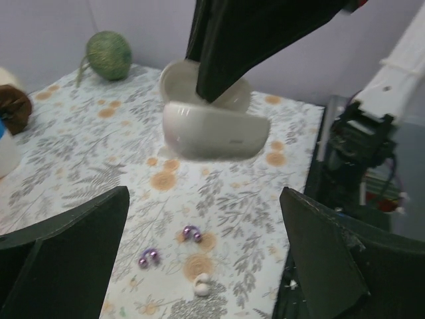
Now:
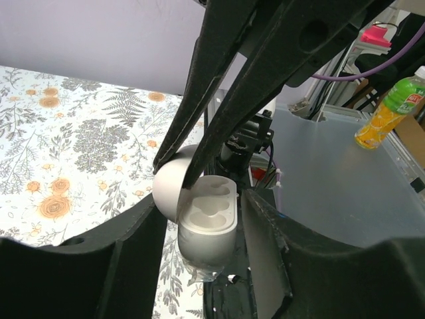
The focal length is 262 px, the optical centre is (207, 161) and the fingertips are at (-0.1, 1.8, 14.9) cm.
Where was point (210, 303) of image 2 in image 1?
[282, 312]
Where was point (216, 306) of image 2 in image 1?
[287, 318]
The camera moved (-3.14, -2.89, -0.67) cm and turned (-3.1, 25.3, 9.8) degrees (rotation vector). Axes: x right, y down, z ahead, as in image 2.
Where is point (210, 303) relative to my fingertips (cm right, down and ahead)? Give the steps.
Same point in image 1: (282, 312)
Lens distortion: small
Without the rotation = (282, 312) rotated by (3.1, -25.3, -9.8) degrees = (186, 283)
Disparity in x = 186 - 210 = -24 px
Pixels from centre = 186 - 207 = -21 px
Depth = (focal length * move right - pixels from centre * move ahead) / disparity = (262 * (-3.14) - (-21) * (-0.67)) / (-24) = (-822.68 - 14.07) / (-24) = -836.75 / (-24) = 34.9 cm
Right of the camera ≈ 0.5 cm
Down from the camera ≈ 19.1 cm
From the fingertips = (right, down, depth) - fingertips = (0.5, 19.1, 34.9) - (-0.1, 1.8, 14.9) = (0.6, 17.3, 20.0) cm
Between the fingers? no
